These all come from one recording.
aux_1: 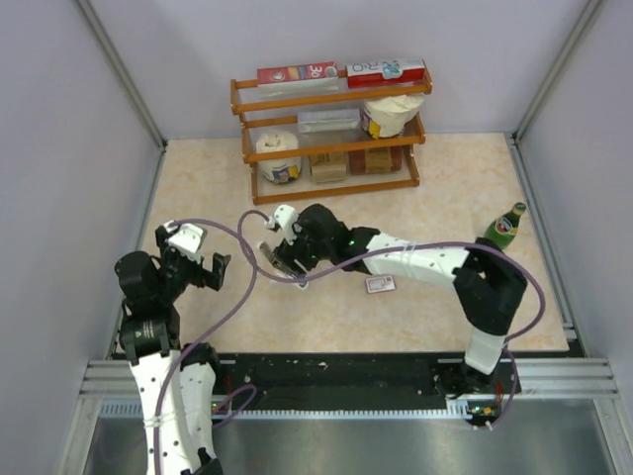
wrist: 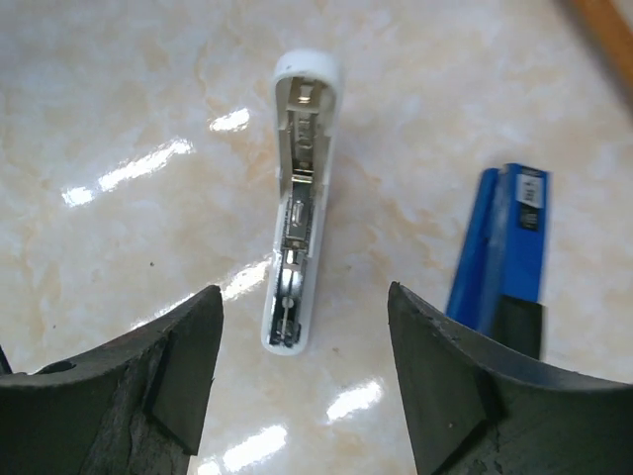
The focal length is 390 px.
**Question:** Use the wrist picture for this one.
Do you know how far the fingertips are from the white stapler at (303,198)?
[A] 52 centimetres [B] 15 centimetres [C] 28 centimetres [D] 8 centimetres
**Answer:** D

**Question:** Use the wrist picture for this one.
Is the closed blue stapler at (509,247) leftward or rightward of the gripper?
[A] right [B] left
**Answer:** A

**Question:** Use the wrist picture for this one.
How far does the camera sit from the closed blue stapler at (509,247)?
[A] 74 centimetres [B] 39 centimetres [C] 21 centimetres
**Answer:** C

